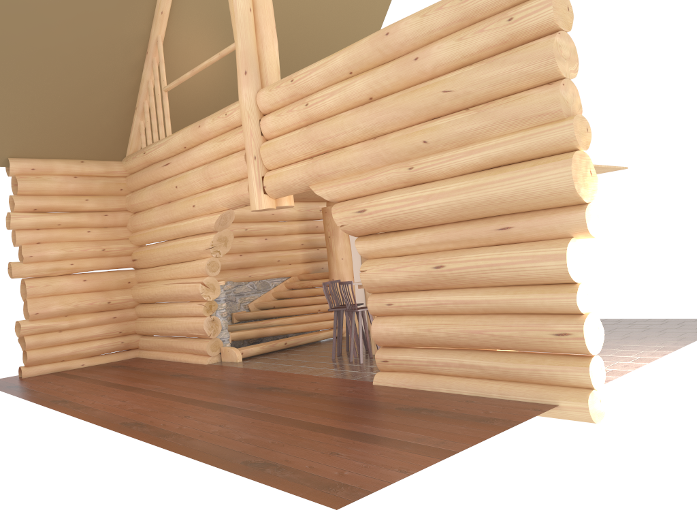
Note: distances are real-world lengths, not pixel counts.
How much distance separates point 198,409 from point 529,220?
451 cm

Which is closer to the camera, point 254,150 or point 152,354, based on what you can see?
point 254,150

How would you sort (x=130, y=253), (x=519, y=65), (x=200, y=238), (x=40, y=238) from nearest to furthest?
(x=519, y=65) → (x=200, y=238) → (x=40, y=238) → (x=130, y=253)

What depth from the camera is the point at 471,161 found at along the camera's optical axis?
261 inches

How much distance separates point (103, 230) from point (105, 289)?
128 cm

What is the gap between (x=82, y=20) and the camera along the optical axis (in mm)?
11303

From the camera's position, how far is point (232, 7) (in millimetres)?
9617

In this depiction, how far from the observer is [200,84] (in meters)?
13.6

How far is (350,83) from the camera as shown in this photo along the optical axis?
26.3 ft

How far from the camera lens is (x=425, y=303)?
7226mm

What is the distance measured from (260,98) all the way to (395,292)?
3.94 m

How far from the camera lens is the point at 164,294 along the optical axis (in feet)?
40.0

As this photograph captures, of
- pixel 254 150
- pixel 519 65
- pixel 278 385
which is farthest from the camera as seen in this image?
pixel 254 150

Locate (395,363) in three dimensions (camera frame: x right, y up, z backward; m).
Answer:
(0.60, -1.30, -7.66)

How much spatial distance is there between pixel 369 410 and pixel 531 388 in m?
1.71

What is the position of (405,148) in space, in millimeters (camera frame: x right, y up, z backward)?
(686, 1368, -7286)

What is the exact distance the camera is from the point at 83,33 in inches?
451

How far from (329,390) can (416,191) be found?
9.07 feet

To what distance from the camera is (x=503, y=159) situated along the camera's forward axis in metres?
6.38

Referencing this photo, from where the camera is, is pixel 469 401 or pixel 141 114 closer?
pixel 469 401

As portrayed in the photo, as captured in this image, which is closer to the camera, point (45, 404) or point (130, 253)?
point (45, 404)

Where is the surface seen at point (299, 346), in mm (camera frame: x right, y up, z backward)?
(-1013, -1753, -12391)

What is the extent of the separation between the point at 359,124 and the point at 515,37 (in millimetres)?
2335
